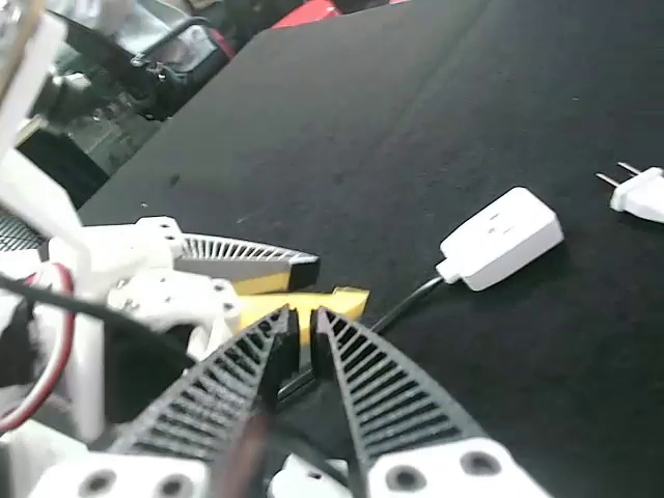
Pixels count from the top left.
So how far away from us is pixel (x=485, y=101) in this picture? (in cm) 31.3
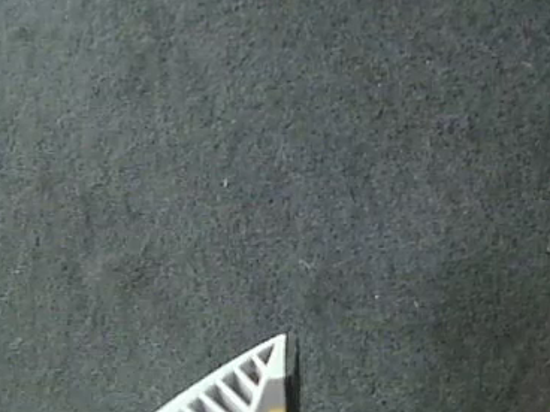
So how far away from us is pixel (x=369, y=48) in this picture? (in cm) 17.9
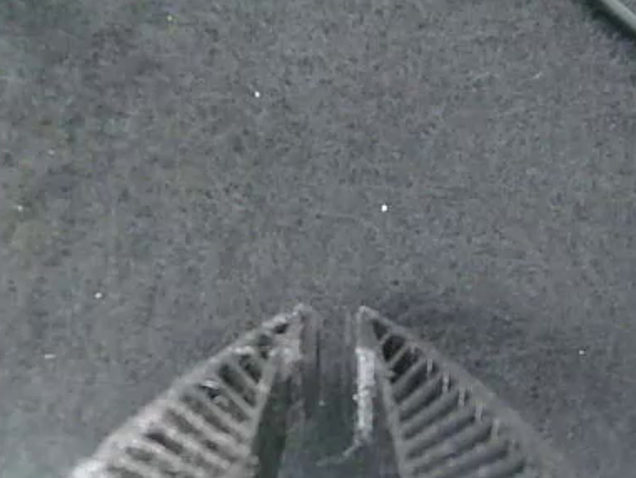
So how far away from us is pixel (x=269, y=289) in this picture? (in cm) 13.6
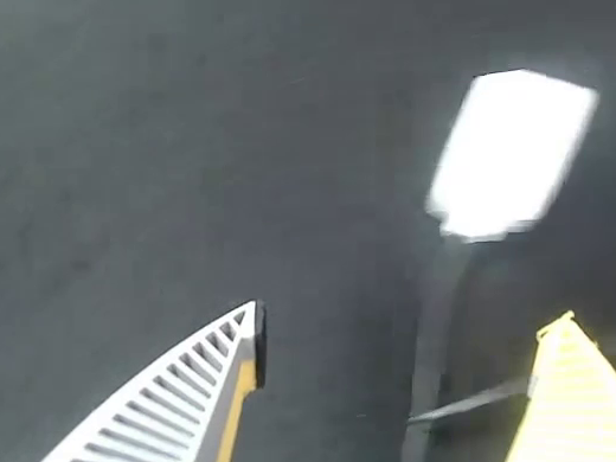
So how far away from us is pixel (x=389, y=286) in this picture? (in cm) 18.9
